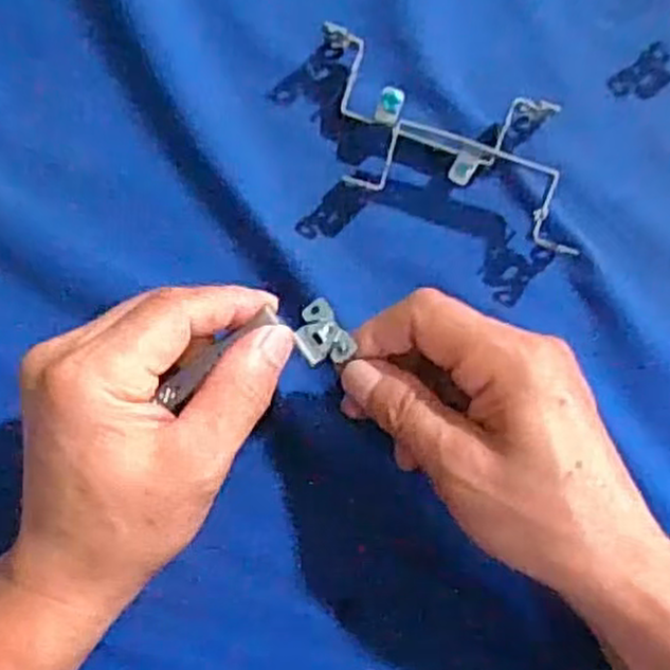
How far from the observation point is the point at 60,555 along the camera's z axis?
0.866 ft

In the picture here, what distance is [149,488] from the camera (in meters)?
0.262

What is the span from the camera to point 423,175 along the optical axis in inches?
15.02

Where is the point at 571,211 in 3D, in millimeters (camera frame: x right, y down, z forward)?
(106, -51, 380)

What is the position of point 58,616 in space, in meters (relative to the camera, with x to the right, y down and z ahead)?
(-0.099, 0.100, 0.264)

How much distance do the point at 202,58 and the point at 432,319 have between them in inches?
6.71

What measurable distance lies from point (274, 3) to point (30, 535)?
25.9cm

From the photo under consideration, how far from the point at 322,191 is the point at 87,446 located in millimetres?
169

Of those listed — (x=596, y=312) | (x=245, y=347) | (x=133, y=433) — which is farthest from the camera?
(x=596, y=312)

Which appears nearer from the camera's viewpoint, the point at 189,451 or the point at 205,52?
the point at 189,451

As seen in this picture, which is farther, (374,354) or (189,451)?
(374,354)

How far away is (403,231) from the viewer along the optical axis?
37.7 centimetres

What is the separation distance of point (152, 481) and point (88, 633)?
66 mm

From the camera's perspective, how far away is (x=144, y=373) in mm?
267

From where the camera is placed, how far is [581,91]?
39.6cm

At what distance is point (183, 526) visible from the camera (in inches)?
10.75

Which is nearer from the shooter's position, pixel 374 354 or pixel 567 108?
pixel 374 354

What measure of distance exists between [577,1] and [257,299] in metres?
0.224

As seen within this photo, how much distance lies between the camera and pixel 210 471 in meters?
0.271

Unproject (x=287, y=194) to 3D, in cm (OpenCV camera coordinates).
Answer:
(-2.2, -5.8, 37.0)

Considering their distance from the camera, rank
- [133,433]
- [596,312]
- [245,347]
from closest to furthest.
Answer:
1. [133,433]
2. [245,347]
3. [596,312]

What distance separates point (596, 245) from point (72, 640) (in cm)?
28.0

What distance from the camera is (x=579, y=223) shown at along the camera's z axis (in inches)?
14.91
